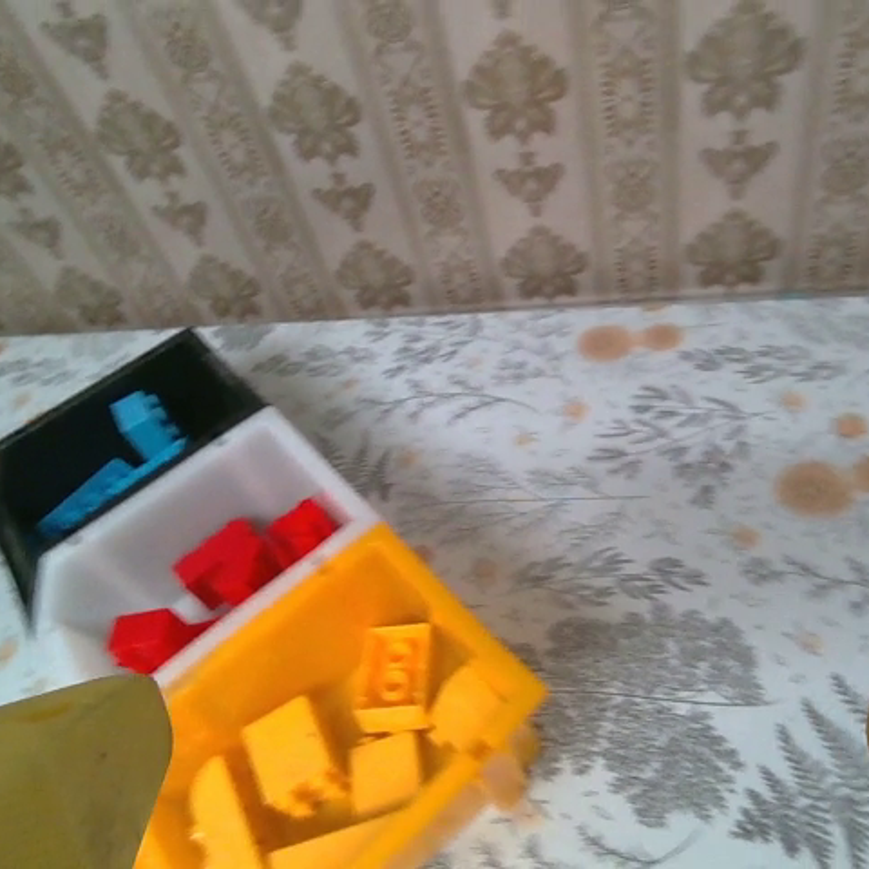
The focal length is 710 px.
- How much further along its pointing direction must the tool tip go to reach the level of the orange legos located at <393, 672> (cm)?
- ~19.5 cm
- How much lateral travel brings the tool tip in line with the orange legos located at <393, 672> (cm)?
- left: 5.7 cm
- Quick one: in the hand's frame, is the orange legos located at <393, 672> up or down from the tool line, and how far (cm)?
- down: 18.1 cm
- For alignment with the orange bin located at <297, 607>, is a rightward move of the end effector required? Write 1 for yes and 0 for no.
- 0
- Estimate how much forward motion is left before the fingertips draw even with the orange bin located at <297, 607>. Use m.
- ~0.190 m
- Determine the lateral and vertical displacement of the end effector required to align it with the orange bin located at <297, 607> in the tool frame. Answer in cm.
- left: 9.7 cm, down: 13.6 cm
